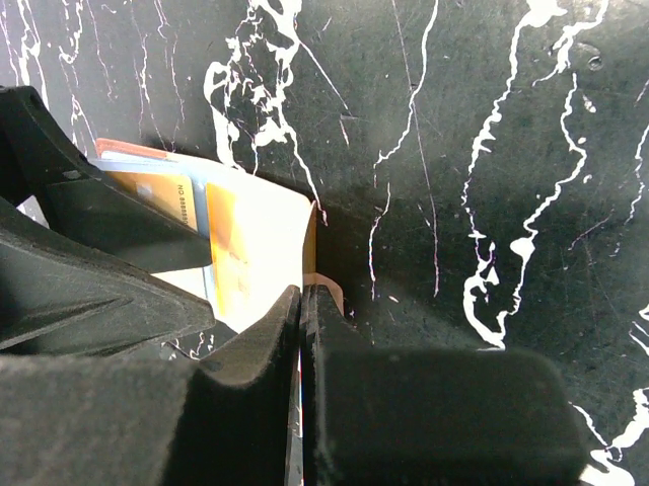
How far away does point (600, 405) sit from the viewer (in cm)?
13.3

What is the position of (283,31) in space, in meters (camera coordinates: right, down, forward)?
(-0.016, -0.083, 0.153)

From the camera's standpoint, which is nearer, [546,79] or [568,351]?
[546,79]

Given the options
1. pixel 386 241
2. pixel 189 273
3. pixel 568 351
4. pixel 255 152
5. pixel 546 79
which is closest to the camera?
pixel 546 79

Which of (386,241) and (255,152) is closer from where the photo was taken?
(386,241)

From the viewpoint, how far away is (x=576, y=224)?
0.118m

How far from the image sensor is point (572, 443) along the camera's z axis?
3.4 cm

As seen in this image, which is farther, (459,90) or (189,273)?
(189,273)

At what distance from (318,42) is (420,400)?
14.3 centimetres

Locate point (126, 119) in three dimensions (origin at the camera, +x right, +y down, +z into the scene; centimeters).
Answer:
(-12.0, -7.7, 23.9)

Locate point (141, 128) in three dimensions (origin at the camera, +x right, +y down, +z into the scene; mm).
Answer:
(-108, -70, 233)

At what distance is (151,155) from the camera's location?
0.220 m

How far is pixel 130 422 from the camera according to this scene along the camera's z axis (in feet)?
0.109

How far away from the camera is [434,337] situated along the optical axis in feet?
0.537

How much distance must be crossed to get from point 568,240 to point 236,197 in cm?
13.6

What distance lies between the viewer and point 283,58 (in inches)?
6.18

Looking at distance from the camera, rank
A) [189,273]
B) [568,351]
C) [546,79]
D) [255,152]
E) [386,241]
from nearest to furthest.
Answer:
1. [546,79]
2. [568,351]
3. [386,241]
4. [255,152]
5. [189,273]

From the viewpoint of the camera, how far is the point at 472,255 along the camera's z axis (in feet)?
0.462

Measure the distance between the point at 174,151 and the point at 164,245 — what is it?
54 millimetres

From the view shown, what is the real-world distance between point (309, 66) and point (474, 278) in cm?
10.0

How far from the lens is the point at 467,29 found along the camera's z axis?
0.116 metres

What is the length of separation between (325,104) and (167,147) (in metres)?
0.113
